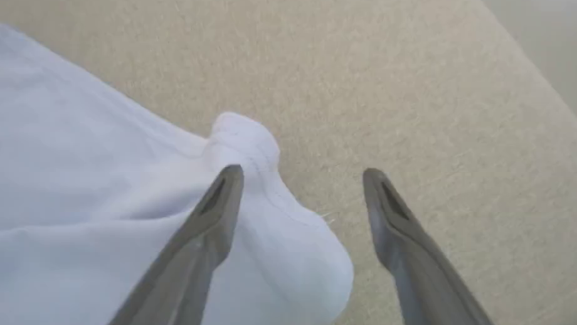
Estimate, in the real 3D scene, the distance from the spot at pixel (370, 191) to the spot at pixel (425, 134). -> I'd say 119 mm.
Estimate, in the real 3D scene, the distance from the spot at pixel (61, 243) to the spot at pixel (136, 140). -> I'd say 72 mm.
Estimate, in the real 3D scene, the distance from the spot at pixel (484, 169) to the spot at pixel (76, 266). -> I'd say 241 mm.
Checking: how far is the spot at pixel (484, 169) from my camera right now? -> About 185 mm.
Checking: how far is the spot at pixel (136, 140) from my camera right now? -> About 202 mm.
Please identify which of the spot at pixel (76, 266) and the spot at pixel (370, 191) is nearest the camera. -> The spot at pixel (370, 191) is closer to the camera.
How far does the spot at pixel (61, 243) lie from the point of view of this shot? -> Approximately 170 mm.
How far back from the lens is the spot at pixel (425, 134)? -> About 197 mm from the camera.
